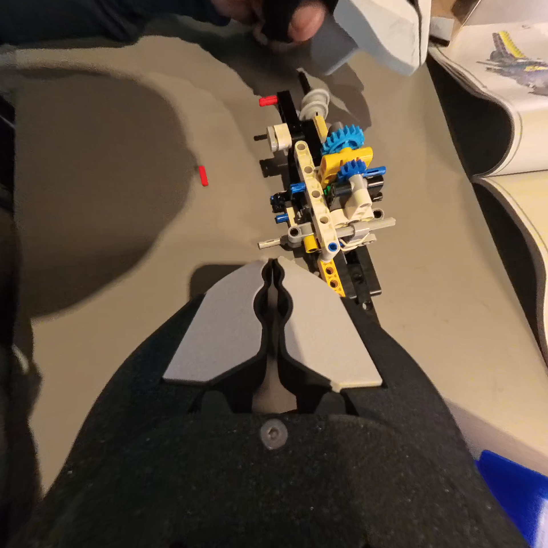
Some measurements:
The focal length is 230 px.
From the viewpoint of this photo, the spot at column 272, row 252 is 6.2 inches away.
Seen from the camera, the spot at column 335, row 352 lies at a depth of 2.9 inches.
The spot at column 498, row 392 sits 5.5 inches from the camera.
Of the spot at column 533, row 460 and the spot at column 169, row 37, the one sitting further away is the spot at column 169, row 37.
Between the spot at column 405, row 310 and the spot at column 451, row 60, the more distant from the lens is the spot at column 451, row 60.
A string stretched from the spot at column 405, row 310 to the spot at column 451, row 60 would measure 8.3 inches.
